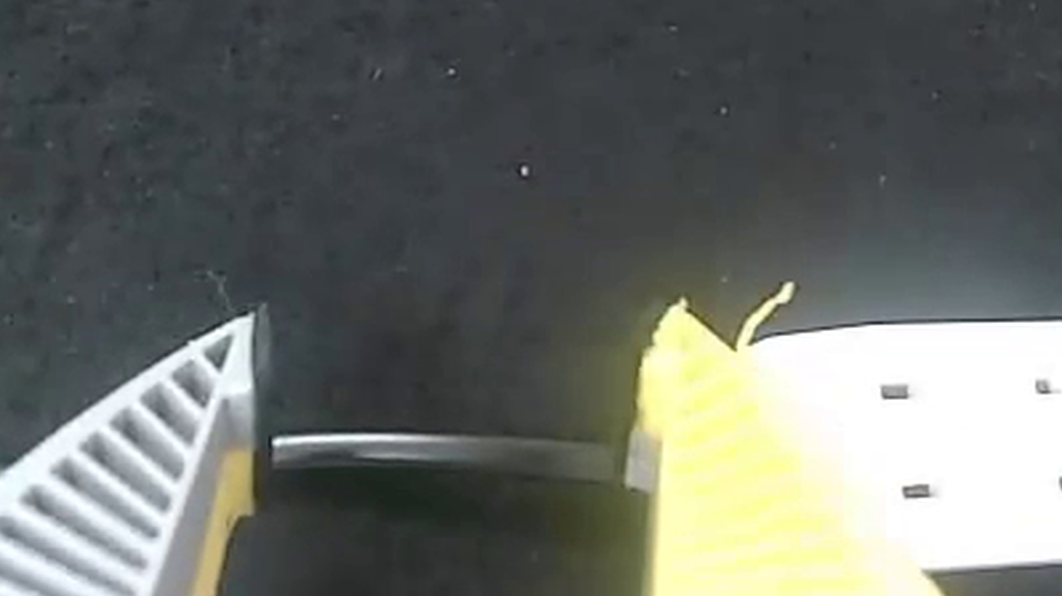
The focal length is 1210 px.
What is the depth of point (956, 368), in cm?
15.1
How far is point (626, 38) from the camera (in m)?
0.185
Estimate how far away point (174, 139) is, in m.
0.165
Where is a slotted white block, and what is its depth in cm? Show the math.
Position in the image: (964, 443)
Opposite edges: (945, 323), (960, 570)
Apparent span = sqrt((960 - 945)^2 + (570 - 323)^2) = 247 px
True span: about 3.0 cm
Depth = focal length * true span / apparent span = 1210 * 3.0 / 247 = 14.7 cm
